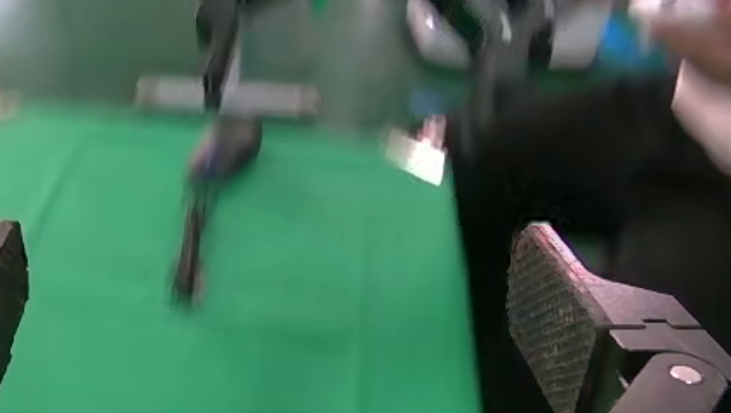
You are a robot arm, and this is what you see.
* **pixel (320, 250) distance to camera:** 765 mm.
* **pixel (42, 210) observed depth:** 733 mm.
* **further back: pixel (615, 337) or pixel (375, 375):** Pixel (375, 375).
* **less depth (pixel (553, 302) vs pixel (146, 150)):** Pixel (553, 302).
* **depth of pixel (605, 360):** 130 mm.
